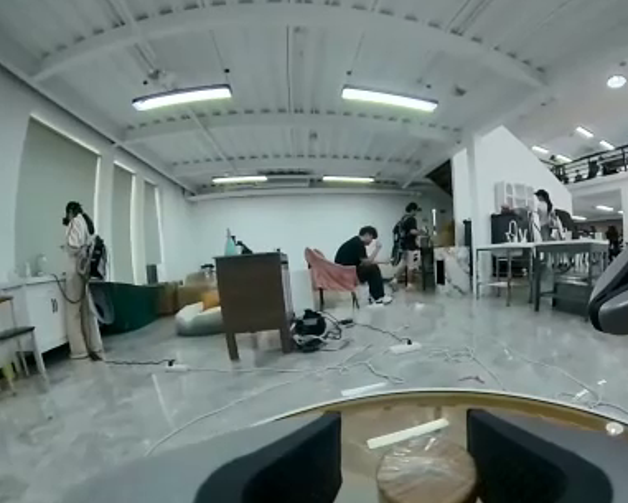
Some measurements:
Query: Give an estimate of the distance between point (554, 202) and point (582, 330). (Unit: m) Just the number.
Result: 5.20
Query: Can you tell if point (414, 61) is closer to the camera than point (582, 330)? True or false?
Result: False.
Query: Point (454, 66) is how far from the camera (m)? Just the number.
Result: 2.33
